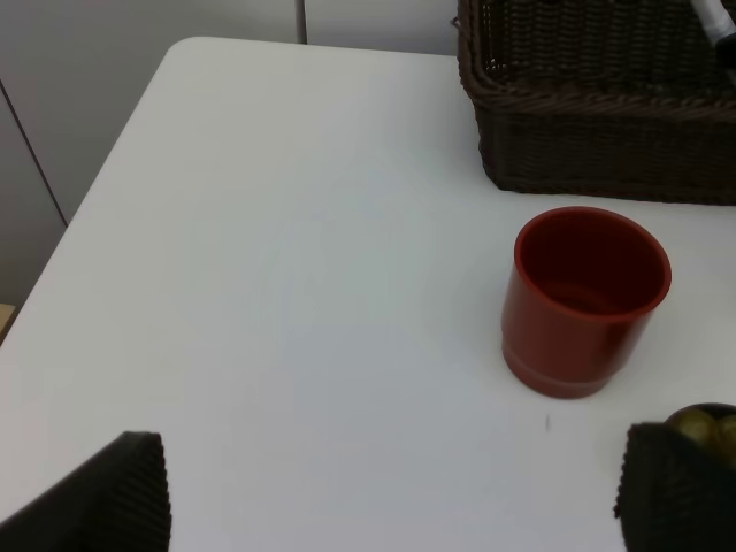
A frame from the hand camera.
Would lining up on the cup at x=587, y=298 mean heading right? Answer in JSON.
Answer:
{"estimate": true}
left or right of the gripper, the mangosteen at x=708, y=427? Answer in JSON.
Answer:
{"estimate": "right"}
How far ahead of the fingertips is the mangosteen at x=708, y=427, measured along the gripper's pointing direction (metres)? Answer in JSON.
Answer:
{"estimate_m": 0.18}
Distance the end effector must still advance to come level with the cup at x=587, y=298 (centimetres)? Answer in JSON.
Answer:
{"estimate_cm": 29}
